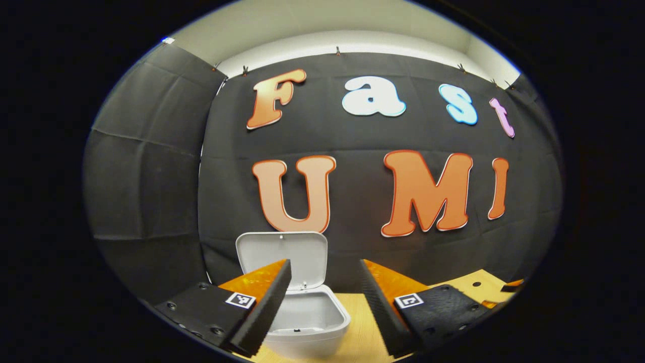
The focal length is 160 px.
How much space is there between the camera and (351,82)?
22.72 inches

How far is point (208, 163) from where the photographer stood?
649 millimetres

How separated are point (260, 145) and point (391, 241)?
27.20 inches

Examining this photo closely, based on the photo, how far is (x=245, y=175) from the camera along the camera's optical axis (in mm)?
669

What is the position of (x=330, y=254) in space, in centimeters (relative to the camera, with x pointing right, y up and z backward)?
(3.5, -31.4, -58.2)

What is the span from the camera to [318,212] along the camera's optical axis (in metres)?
0.58

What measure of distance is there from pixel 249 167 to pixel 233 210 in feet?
0.77

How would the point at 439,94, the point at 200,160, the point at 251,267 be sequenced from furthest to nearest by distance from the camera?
the point at 200,160 → the point at 439,94 → the point at 251,267

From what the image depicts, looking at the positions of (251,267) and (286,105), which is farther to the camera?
(286,105)

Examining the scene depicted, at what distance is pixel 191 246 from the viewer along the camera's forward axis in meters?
0.53

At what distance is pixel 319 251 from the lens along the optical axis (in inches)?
14.69

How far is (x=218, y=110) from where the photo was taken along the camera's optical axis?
27.36 inches

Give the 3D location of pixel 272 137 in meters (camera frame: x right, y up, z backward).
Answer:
(-0.208, 0.224, -0.642)

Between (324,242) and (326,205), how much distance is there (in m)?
0.21

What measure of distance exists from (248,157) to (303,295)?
2.126 feet

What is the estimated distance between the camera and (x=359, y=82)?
0.57 meters

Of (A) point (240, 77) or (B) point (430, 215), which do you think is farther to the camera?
(A) point (240, 77)

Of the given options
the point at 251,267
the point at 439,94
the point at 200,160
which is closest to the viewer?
the point at 251,267

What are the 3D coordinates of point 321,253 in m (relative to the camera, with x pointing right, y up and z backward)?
(-0.001, -0.199, -0.374)

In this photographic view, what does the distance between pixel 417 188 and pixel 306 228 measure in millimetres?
441

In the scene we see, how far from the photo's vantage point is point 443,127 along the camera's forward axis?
47.1cm

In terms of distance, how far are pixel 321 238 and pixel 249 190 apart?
0.45 meters

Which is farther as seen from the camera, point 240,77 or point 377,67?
point 240,77
